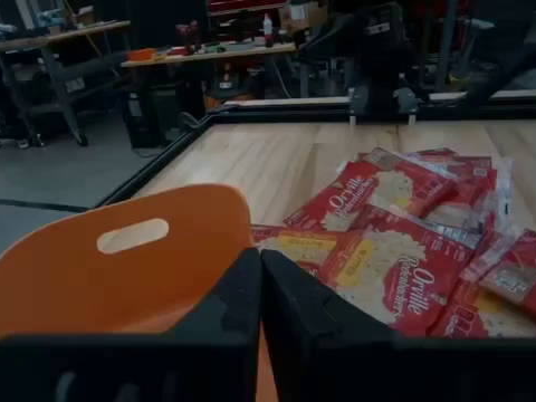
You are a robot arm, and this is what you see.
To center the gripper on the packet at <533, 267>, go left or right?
right

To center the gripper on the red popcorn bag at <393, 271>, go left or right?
right

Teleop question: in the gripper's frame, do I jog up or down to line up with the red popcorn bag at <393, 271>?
down

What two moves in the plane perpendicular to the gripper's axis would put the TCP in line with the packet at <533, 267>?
right: 24.6 centimetres; down: 9.9 centimetres

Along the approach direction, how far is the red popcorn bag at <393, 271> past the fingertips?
roughly 20.3 centimetres

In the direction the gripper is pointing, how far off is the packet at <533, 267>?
roughly 17.3 centimetres

